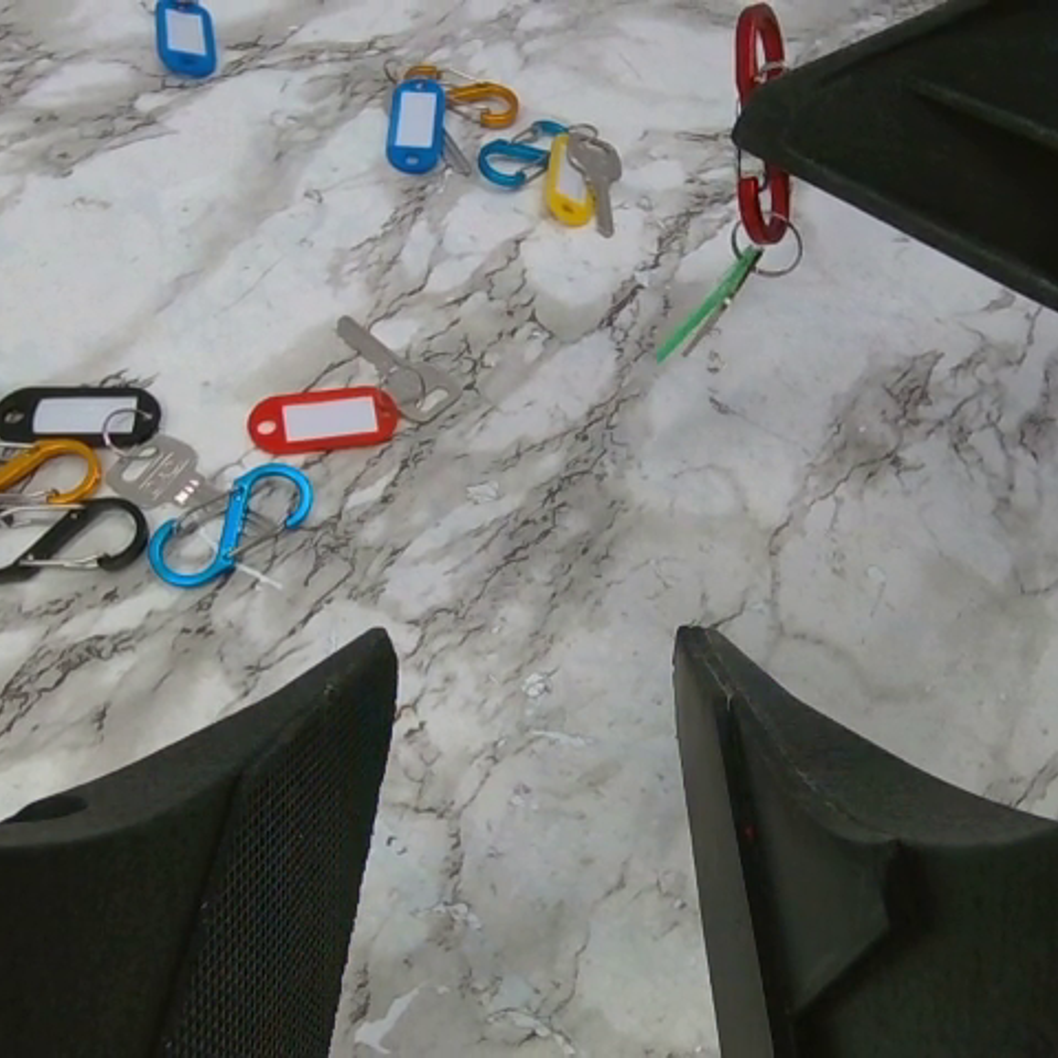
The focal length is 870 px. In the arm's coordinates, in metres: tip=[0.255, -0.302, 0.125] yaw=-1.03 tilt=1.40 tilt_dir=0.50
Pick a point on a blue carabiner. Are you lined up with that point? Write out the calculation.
Blue carabiner: at (239, 505)
Where the gripper would land if it went straight down: (474, 799)
Error right in the picture: about -0.076 m
Error up in the picture: about 0.083 m
Picture right, in the arm's axes = (cos(yaw), sin(yaw)) = (cos(-1.03), sin(-1.03)) = (0.515, -0.857)
Picture up, in the arm's axes = (-sin(yaw), cos(yaw)) = (0.857, 0.515)
Move = error right * picture right + error up * picture up = -0.076 * (0.515, -0.857) + 0.083 * (0.857, 0.515) = (0.032, 0.108) m
New position = tip + move = (0.255, -0.302) + (0.032, 0.108) = (0.287, -0.194) m
Length of the move = sqrt(0.032^2 + 0.108^2) = 0.113 m
Lined up (within 0.02 m)? 0.113 >= 0.02, so no
